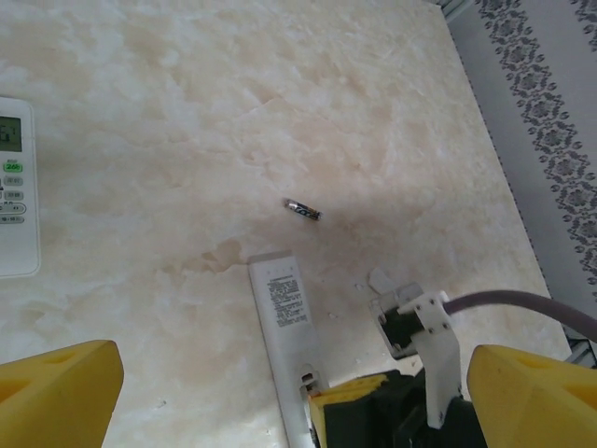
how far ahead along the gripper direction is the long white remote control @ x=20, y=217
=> 0.153 meters
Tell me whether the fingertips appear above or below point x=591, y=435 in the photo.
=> above
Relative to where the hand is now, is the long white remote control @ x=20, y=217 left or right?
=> left
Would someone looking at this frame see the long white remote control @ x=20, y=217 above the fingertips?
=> yes
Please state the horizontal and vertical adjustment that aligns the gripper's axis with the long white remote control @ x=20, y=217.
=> left: 0.187 meters; down: 0.030 meters
